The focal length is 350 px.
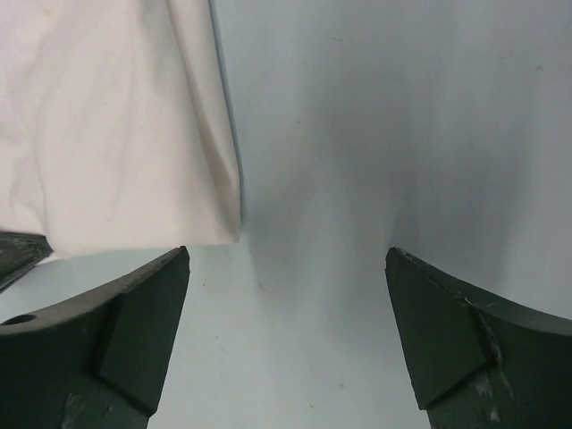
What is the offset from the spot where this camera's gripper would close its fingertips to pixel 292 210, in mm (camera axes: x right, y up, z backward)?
(2, 20, -19)

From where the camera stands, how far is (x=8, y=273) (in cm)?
24.2

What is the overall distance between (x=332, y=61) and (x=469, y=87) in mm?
55

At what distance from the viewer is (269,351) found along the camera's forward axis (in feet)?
0.624

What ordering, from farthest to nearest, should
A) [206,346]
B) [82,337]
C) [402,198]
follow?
[206,346], [402,198], [82,337]

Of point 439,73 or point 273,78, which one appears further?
point 273,78

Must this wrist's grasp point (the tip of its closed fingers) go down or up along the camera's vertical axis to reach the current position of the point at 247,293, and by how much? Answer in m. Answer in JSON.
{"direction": "down", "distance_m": 0.025}

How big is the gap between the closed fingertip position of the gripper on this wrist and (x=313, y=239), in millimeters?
22

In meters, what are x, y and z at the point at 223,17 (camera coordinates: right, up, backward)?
(-0.032, 0.096, -0.166)

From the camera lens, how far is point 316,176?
0.524ft

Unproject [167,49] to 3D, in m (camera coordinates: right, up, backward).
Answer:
(-0.063, 0.086, -0.178)

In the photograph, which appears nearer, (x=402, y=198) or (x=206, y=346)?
(x=402, y=198)

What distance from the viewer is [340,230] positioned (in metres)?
0.159

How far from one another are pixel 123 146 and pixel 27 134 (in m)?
0.091

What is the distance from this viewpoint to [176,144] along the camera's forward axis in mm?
180

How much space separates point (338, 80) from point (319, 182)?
0.044 metres

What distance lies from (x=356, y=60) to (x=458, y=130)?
0.163ft

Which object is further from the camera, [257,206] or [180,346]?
[180,346]

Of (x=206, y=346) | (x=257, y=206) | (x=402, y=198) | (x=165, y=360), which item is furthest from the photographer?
(x=206, y=346)

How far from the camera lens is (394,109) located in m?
0.139

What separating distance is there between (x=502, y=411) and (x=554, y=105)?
101 millimetres

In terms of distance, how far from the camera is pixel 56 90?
0.664 ft

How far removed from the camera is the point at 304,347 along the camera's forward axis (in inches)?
7.06

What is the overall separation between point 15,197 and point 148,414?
0.218 m

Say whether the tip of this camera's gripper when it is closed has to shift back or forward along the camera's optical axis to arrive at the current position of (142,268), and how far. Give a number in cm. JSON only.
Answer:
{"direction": "back", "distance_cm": 3.2}

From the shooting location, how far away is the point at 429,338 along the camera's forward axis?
103mm

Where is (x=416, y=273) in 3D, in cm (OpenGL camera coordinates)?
(4.1, -1.8, -11.3)
